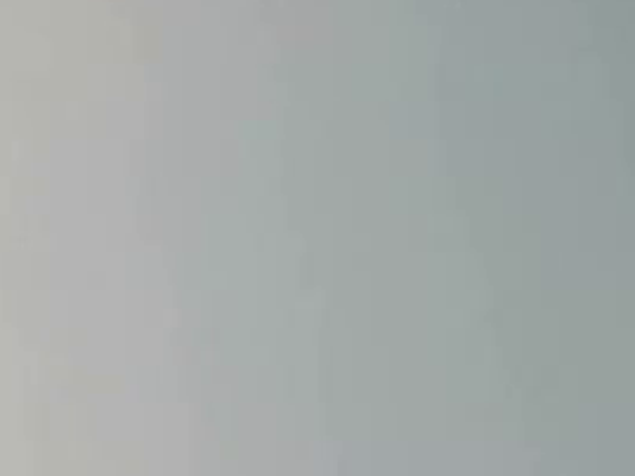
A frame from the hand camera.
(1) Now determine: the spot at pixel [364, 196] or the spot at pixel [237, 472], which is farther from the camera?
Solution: The spot at pixel [364, 196].
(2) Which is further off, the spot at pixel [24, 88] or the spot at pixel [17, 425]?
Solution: The spot at pixel [24, 88].
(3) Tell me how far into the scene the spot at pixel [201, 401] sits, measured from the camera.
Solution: 54.2 centimetres.
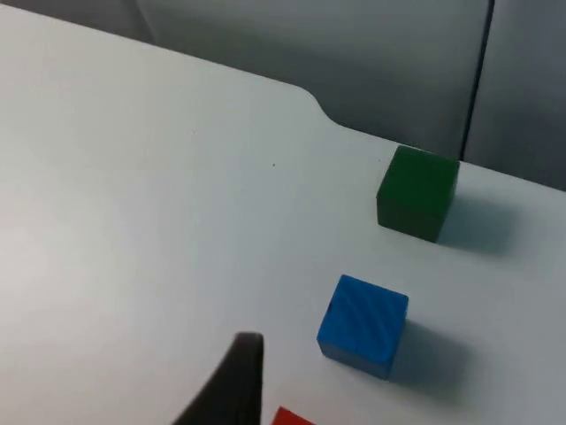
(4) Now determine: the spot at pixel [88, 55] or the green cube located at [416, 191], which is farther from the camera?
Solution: The spot at pixel [88, 55].
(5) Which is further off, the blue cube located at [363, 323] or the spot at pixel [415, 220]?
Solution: The spot at pixel [415, 220].
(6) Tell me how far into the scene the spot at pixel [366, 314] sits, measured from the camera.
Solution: 36.6 centimetres.
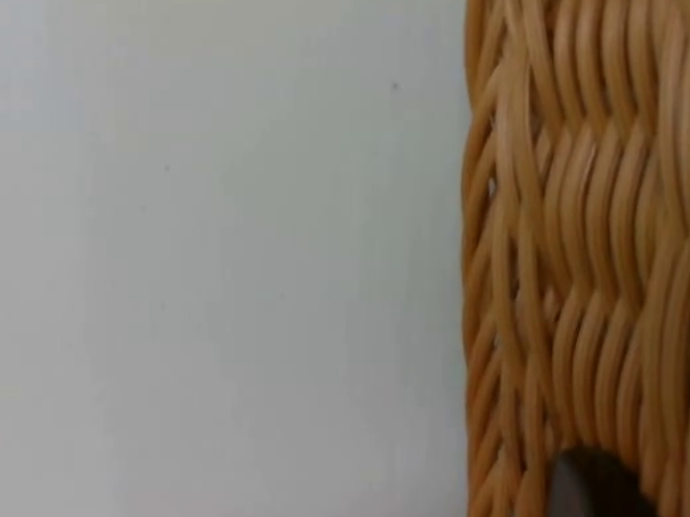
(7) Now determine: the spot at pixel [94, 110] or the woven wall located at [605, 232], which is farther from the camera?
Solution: The spot at pixel [94, 110].
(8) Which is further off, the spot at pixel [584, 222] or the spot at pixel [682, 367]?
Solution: The spot at pixel [584, 222].
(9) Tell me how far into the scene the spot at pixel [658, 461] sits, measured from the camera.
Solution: 10.2 centimetres.
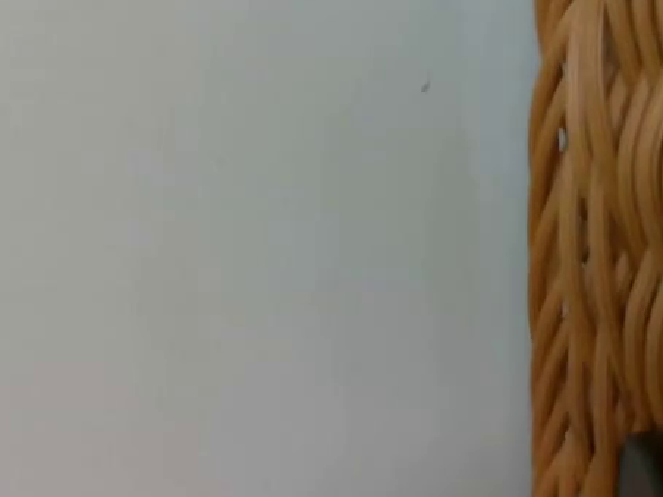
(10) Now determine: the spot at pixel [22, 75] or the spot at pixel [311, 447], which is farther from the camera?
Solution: The spot at pixel [311, 447].
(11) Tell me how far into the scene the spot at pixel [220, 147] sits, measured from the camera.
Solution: 21.9 centimetres.
